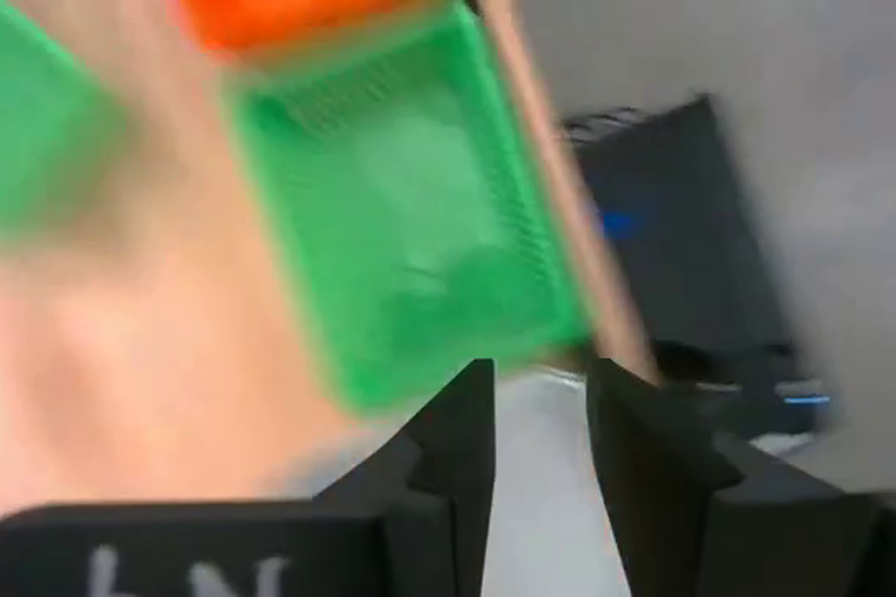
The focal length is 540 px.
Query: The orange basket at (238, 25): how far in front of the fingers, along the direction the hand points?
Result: 6.8 in
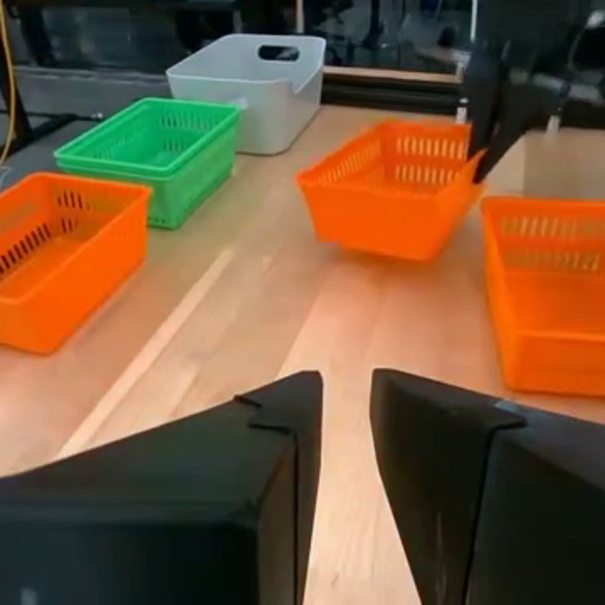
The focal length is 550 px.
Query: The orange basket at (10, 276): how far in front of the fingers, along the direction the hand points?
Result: 12.6 in
